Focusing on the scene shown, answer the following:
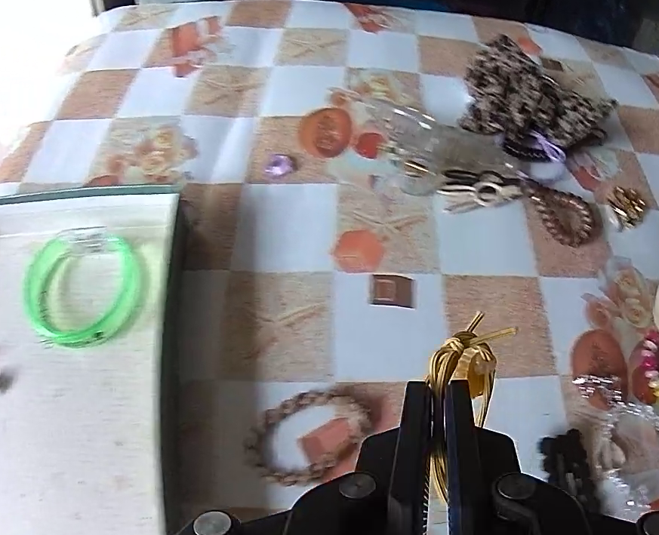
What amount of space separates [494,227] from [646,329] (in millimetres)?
125

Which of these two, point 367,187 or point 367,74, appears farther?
point 367,74

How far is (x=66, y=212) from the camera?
0.27 m

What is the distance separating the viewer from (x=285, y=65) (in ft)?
1.22

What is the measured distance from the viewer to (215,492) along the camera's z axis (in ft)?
0.69

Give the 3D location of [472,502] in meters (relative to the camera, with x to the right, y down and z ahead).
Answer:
(0.022, 0.040, 0.069)

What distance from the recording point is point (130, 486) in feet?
0.67

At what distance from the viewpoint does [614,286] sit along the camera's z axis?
0.27 metres

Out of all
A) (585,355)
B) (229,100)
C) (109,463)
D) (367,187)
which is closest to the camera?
(109,463)

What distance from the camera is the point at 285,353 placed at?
247 mm

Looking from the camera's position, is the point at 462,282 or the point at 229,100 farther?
the point at 229,100

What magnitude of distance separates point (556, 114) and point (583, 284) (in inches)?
5.33

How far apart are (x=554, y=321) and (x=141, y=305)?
24.5 cm

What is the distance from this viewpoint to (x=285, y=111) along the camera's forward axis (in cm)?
34.1

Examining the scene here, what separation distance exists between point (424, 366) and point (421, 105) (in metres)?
0.21

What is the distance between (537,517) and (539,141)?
1.048 ft

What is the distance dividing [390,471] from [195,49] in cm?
40.9

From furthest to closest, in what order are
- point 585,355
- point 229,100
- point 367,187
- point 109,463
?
point 229,100 > point 367,187 > point 585,355 > point 109,463

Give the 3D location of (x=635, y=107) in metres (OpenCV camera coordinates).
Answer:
(0.291, -0.163, 0.366)

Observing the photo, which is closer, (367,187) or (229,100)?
(367,187)

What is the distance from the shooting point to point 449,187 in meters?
0.30

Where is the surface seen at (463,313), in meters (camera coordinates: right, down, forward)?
(0.077, 0.027, 0.258)

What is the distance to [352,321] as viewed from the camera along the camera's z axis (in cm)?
25.6
